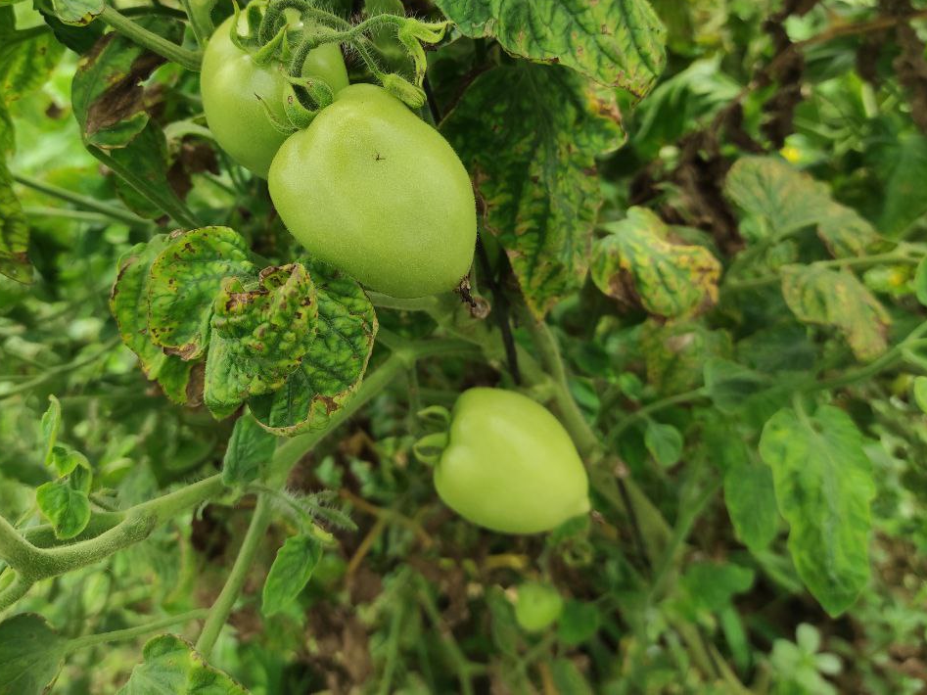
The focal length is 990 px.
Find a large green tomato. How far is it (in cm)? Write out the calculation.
Location: (379, 196)
Endpoints: (308, 126), (461, 276)
Span in pixels = sqrt((461 - 308)^2 + (276 - 126)^2) = 214 px
True span: about 5.6 cm
Depth = focal length * true span / span in pixels = 990 * 5.6 / 214 = 25.9 cm
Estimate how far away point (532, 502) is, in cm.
37.6
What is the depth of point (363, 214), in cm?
25.5
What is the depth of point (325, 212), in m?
0.26
